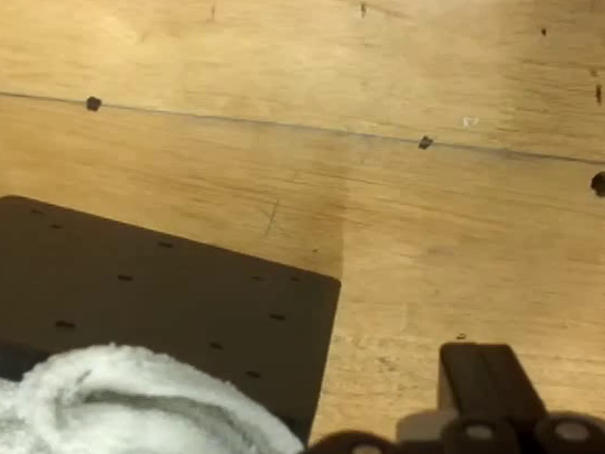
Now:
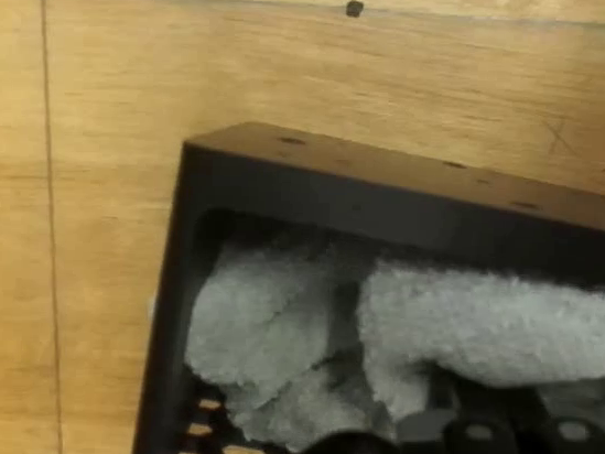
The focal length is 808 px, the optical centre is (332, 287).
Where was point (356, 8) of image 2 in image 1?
[95, 103]
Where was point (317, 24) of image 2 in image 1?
[63, 116]
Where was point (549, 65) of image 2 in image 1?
[262, 159]
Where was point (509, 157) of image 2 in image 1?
[231, 235]
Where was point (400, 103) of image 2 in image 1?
[136, 185]
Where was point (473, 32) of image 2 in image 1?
[195, 128]
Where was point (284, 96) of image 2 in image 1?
[38, 174]
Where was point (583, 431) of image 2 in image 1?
on the gripper
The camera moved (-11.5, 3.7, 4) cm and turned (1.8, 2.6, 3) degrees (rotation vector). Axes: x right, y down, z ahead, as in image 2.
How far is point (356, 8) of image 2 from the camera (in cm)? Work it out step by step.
In image 1: (95, 103)
Lens distortion: small
Corrected for the turn = (95, 103) rotated by (-1.8, -2.6, -3) degrees = (48, 141)
Shift in x = 48 - 356 = -308 px
Pixels from centre = 48 - 332 = -284 px
Depth = (focal length × move right - pixels from centre × move ahead) / shift = (808 × (-11.5) - (-284) × 4) / (-308) = (-9292 - (-1136)) / (-308) = -8156 / (-308) = 26.5 cm
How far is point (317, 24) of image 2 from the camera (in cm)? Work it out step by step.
In image 1: (63, 116)
Lens distortion: small
Corrected for the turn = (63, 116) rotated by (-1.8, -2.6, -3) degrees = (15, 155)
Shift in x = 15 - 317 = -302 px
Pixels from centre = 15 - 332 = -317 px
Depth = (focal length × move right - pixels from centre × move ahead) / shift = (808 × (-11.5) - (-317) × 4) / (-302) = (-9292 - (-1268)) / (-302) = -8024 / (-302) = 26.6 cm
